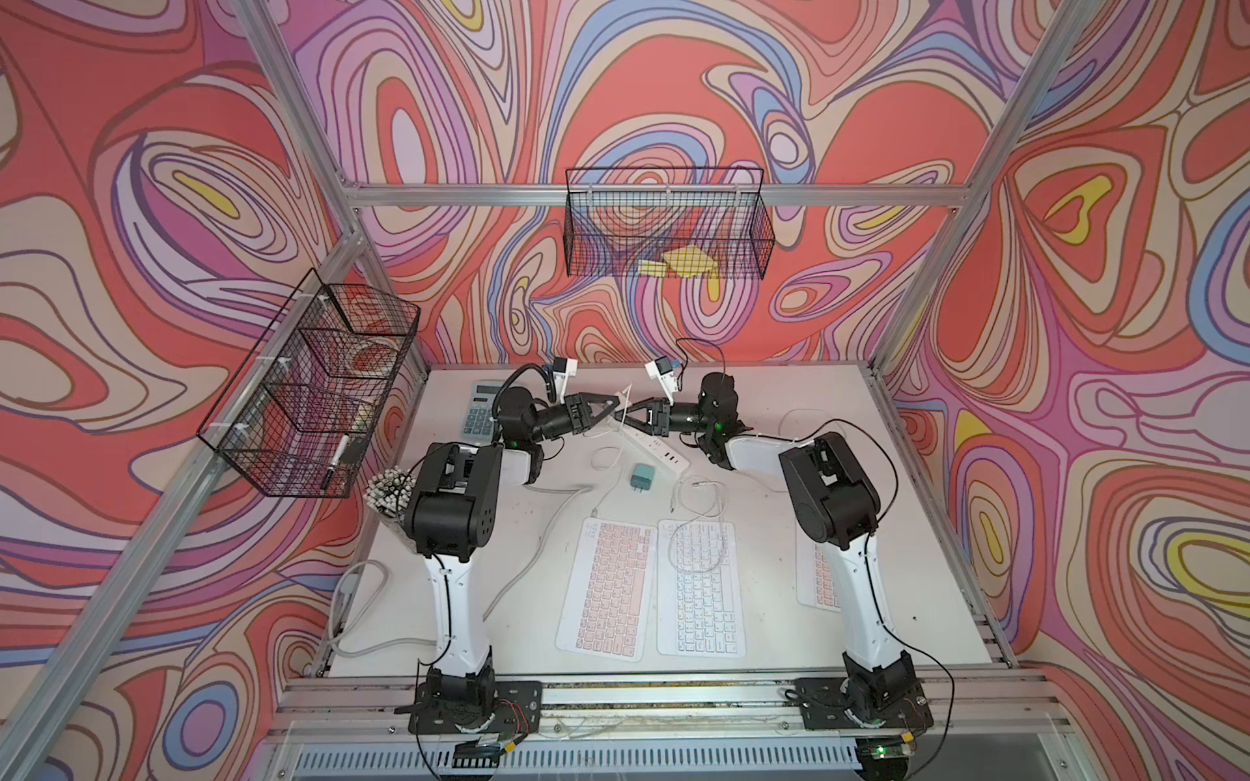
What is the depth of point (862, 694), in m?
0.66
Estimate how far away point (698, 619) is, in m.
0.83
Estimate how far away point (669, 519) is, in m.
0.95
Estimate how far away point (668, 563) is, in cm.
89.9
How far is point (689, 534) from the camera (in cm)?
93.4
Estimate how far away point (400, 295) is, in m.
1.10
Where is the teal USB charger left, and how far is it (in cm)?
(642, 476), 99.9 cm
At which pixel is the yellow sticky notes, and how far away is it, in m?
(686, 261), 0.933 m
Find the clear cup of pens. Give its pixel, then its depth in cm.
(388, 493), 78.6 cm
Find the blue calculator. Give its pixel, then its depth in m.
(483, 395), 1.144 m
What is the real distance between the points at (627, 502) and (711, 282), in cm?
53.6
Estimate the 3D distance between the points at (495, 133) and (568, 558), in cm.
79.0
